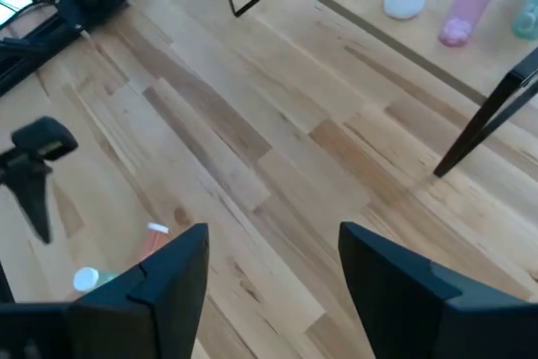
> The pink bottle @ (457, 30) would end up on which side, right or left, if the picture were turned through 180°?
left
> A list of the two items meant to run from right to left was accidentally written left to right. Which item heads that mistaken list, the pink bottle @ (457, 30) or the white cap @ (86, 277)?
the white cap
> Would the white cap @ (86, 277) survive a crop that discards everything to the right of the gripper?
yes
> If the photo is rotated 90 degrees clockwise, which ends up farther right: the pink bottle @ (457, 30) or the white cap @ (86, 277)?
the pink bottle
